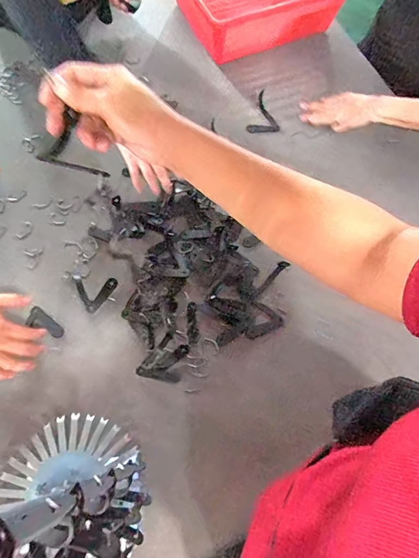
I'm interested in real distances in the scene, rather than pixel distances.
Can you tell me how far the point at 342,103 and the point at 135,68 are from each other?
0.47 meters

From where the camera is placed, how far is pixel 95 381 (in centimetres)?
65.3

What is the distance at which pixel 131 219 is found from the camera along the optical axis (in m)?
0.77

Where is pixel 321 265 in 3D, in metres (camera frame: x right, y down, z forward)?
(0.100, -0.012, 0.353)

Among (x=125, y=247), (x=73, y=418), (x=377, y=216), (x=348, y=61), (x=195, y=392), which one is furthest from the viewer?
(x=348, y=61)

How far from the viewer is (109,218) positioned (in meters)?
0.77

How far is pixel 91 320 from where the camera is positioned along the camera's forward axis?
700mm

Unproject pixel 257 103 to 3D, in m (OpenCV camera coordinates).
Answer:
(0.110, -0.399, 0.893)

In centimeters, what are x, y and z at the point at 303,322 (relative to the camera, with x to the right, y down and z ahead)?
(17.0, 8.0, 71.5)

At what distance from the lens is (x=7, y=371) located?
24.09 inches

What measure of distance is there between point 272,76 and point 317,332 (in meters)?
0.66

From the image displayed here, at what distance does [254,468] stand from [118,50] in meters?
0.97

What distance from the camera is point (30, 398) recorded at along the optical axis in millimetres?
649

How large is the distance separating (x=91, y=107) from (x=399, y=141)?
2.543ft

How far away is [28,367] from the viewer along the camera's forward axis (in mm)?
620

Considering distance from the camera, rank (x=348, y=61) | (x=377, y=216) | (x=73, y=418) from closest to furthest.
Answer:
(x=377, y=216)
(x=73, y=418)
(x=348, y=61)

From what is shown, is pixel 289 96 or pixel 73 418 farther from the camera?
pixel 289 96

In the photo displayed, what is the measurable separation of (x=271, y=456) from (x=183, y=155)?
0.50 metres

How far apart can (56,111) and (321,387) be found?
56.2 centimetres

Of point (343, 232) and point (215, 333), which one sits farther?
point (215, 333)

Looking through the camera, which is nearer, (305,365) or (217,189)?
(217,189)

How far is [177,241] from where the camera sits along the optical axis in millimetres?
755

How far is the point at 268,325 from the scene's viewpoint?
716 mm
